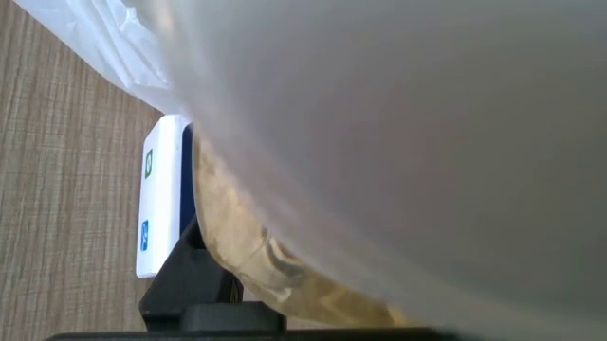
Q1. the depth at the spot at pixel (63,216)?
[A] 17.6 cm [B] 12.2 cm
A1. [A]

Q2. Quick check: how far is the spot at pixel (70,225) from the spot at pixel (105,139)?
[A] 12.6 cm [B] 5.7 cm [C] 27.8 cm
A2. [B]

Q3. the depth at the spot at pixel (70,225)?
[A] 17.6 cm [B] 11.5 cm
A3. [A]

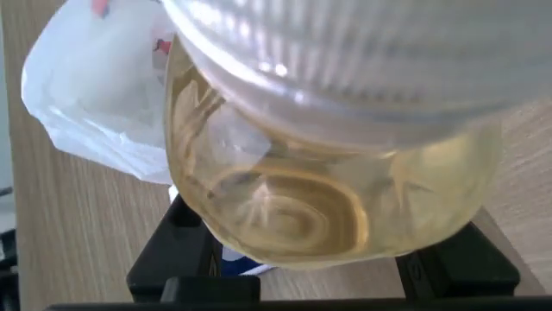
Q4. the depth at the spot at pixel (64,199)?
[A] 24.2 cm [B] 36.0 cm [C] 79.8 cm [D] 53.6 cm
A4. [A]

Q5. Quick check: how far is the spot at pixel (100,66) from the spot at pixel (73,20)?
[A] 4.4 cm [B] 7.1 cm [C] 2.7 cm [D] 11.5 cm
A5. [A]

Q6. the depth at the spot at pixel (89,123)?
[A] 10.4 cm [B] 20.7 cm [C] 5.2 cm
A6. [B]

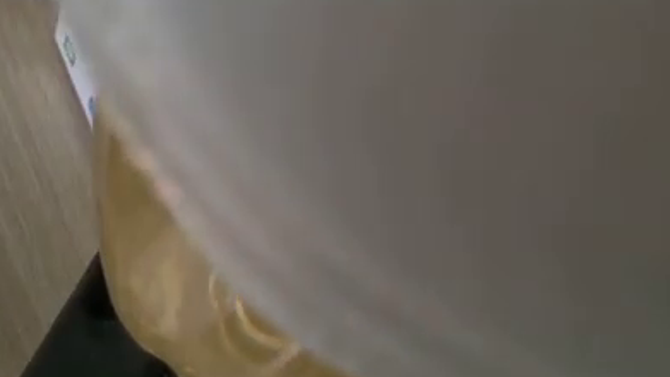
Q7. the depth at the spot at pixel (50,67)?
[A] 65.1 cm [B] 35.9 cm
A7. [B]

Q8. Quick check: how far is the spot at pixel (16,83) from the spot at pixel (60,55)?
[A] 3.4 cm [B] 1.6 cm
A8. [A]

Q9. the depth at the spot at pixel (60,55)?
[A] 52.0 cm [B] 35.8 cm [C] 75.4 cm [D] 109.3 cm
A9. [B]

